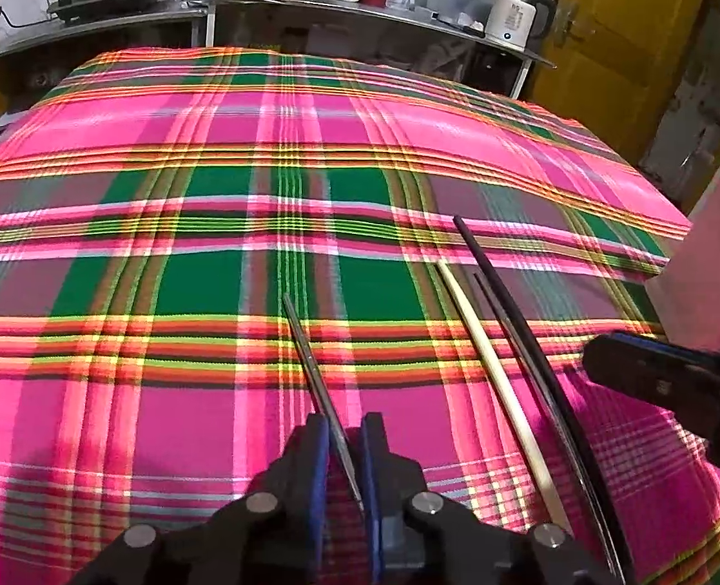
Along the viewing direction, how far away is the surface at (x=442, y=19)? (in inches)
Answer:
Looking through the camera, the surface at (x=442, y=19) is about 45.1 inches away.
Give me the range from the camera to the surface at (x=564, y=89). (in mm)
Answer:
The camera is separated from the surface at (x=564, y=89) by 1273 millimetres.
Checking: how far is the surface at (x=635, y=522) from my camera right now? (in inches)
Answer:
Along the camera's viewing axis, the surface at (x=635, y=522) is 4.5 inches out.
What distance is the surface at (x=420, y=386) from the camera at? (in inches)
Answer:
The depth of the surface at (x=420, y=386) is 5.6 inches.
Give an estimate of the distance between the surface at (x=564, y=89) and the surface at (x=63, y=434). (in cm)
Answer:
Measured point to point, the surface at (x=564, y=89) and the surface at (x=63, y=434) are 171.4 centimetres apart.
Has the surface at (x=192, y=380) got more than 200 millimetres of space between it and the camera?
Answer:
no
